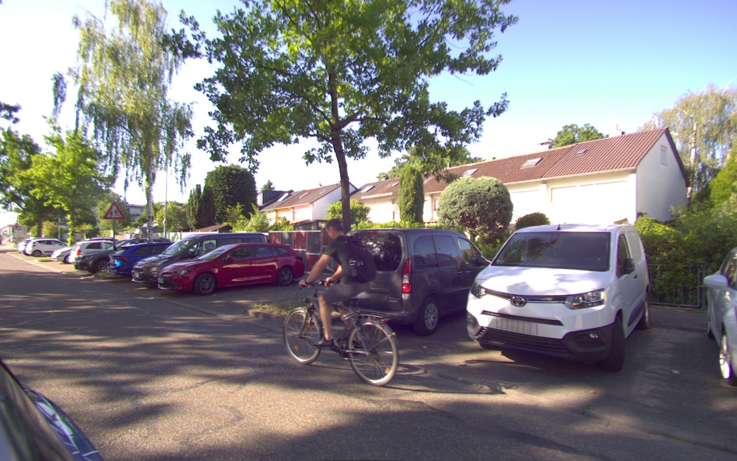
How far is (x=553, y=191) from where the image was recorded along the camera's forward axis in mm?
24536

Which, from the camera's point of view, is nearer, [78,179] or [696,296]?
[696,296]

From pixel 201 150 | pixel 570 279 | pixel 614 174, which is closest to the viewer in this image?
pixel 570 279

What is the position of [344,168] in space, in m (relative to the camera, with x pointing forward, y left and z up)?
(9.26, 0.43, 1.43)

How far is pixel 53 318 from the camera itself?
7.64 meters

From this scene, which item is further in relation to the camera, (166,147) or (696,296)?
(166,147)

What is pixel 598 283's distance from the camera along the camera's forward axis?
4372 mm

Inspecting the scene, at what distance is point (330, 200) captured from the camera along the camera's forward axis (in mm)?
44484

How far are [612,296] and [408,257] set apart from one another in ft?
7.85

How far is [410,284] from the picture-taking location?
5926mm

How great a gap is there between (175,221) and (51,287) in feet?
60.1

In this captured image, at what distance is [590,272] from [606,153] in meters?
23.1

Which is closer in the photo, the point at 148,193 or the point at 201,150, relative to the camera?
the point at 201,150

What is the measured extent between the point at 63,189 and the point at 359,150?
96.4 feet

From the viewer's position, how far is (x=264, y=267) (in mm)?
12168

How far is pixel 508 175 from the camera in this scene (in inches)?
1101

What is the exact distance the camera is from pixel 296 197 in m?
54.0

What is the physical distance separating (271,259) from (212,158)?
4811mm

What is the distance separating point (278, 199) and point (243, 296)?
1865 inches

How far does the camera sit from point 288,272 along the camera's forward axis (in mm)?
12874

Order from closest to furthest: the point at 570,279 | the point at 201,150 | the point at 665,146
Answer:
the point at 570,279 → the point at 201,150 → the point at 665,146

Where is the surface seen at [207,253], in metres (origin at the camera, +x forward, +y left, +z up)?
(12.25, 4.96, -0.75)

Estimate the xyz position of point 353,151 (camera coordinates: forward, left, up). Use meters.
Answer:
(10.55, 0.26, 2.09)
